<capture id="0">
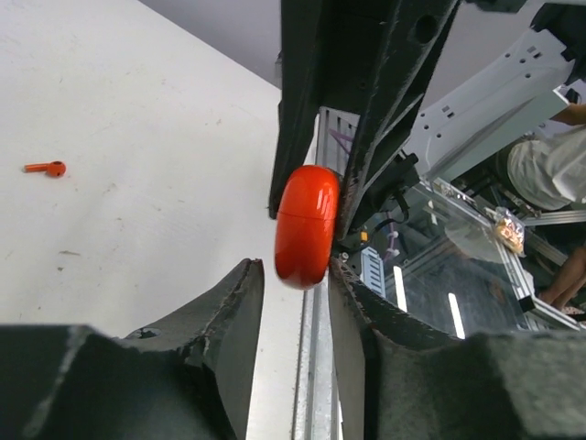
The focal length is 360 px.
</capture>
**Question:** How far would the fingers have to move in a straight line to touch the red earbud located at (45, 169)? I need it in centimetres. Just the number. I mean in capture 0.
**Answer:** 30.3

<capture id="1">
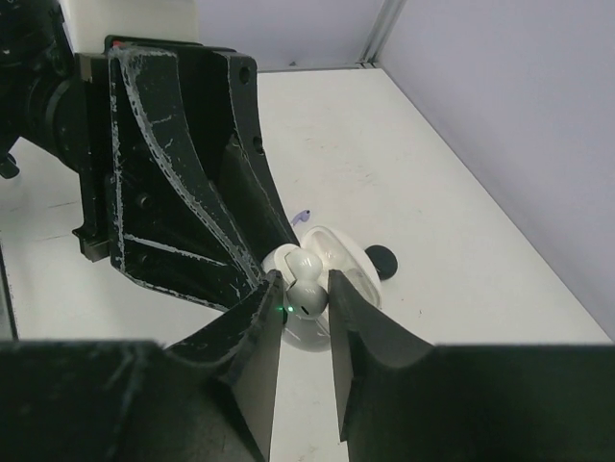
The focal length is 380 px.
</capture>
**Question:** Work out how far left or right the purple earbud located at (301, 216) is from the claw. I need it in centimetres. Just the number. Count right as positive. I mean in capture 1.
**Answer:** -1.0

